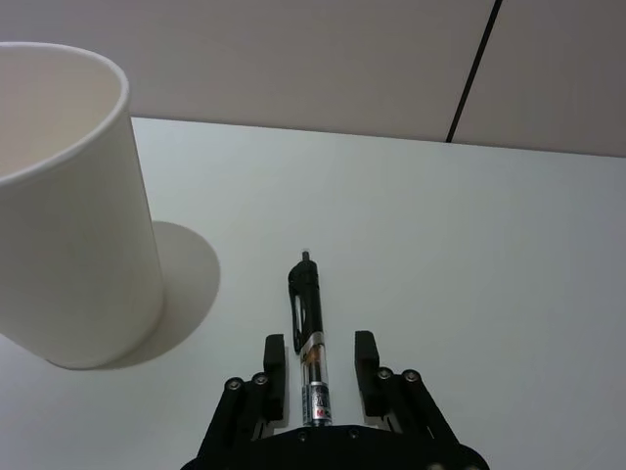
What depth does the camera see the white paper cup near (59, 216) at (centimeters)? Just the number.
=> 11.3
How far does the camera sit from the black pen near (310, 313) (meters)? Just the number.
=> 0.199
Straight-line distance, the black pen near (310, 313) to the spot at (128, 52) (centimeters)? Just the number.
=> 24.7
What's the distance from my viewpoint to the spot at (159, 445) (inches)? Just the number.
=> 6.8
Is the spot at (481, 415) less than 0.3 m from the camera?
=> yes
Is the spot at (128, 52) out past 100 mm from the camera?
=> yes
